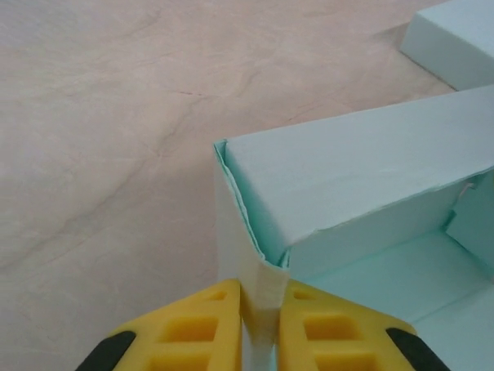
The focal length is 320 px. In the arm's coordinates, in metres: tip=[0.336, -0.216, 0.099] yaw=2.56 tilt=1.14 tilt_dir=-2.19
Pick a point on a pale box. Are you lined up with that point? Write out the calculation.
Pale box: at (469, 32)
Where the gripper would land if it went straight down: (259, 297)
Gap right in the image ≈ 0.191 m
Gap up in the image ≈ 0.241 m
Image right, in the arm's axes = (cos(yaw), sin(yaw)) = (cos(2.56), sin(2.56)) = (-0.836, 0.549)
Image up, in the arm's axes = (-sin(yaw), cos(yaw)) = (-0.549, -0.836)
Move = gap right * image right + gap up * image up = 0.191 * (-0.836, 0.549) + 0.241 * (-0.549, -0.836) = (-0.292, -0.097) m
Target = tip + move = (0.336, -0.216) + (-0.292, -0.097) = (0.044, -0.313) m
Length of the move = sqrt((-0.292)^2 + (-0.097)^2) = 0.308 m
Lined up (within 0.02 m)? 0.308 >= 0.02, so no
